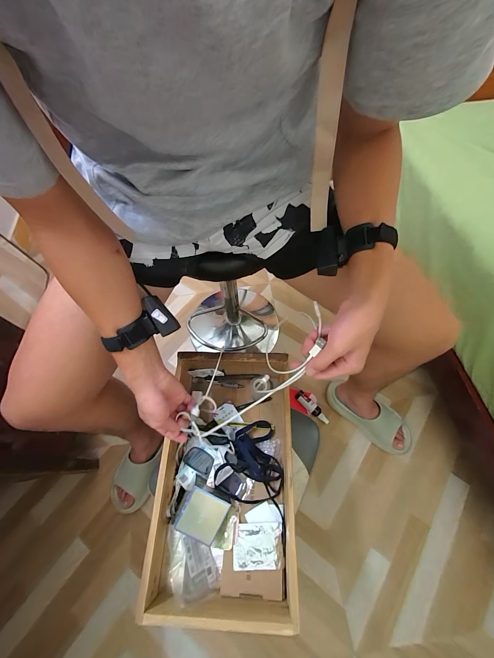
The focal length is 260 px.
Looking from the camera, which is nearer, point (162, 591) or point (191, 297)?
point (162, 591)

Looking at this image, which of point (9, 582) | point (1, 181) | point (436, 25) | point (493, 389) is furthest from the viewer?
point (9, 582)

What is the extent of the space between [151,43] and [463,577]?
49.88 inches

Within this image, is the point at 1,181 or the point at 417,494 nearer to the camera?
the point at 1,181

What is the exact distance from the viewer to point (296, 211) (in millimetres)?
450

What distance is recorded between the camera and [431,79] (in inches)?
9.81

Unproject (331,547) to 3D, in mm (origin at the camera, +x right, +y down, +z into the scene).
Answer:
(257, 669, 800)

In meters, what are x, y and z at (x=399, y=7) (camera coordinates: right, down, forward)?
(0.114, -0.241, 0.196)

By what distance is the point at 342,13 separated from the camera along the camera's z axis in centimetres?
22.9

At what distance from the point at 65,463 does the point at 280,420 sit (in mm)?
639

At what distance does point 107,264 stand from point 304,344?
1.004 ft

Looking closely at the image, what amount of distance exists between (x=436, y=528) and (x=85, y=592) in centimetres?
107.1

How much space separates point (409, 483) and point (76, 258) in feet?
3.601

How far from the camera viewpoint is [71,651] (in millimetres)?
702

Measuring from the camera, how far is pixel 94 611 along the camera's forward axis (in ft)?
2.484

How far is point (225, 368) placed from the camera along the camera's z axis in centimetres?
64.1

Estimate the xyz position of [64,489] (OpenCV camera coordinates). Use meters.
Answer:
(-0.648, 0.573, 0.930)

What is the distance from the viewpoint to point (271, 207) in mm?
453

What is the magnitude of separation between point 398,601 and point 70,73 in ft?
4.032

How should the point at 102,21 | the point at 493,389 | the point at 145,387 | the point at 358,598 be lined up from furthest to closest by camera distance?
the point at 358,598 > the point at 493,389 > the point at 145,387 > the point at 102,21

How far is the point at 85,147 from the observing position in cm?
34.0

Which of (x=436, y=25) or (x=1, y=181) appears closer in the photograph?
(x=436, y=25)

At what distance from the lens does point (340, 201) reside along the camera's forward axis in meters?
0.398
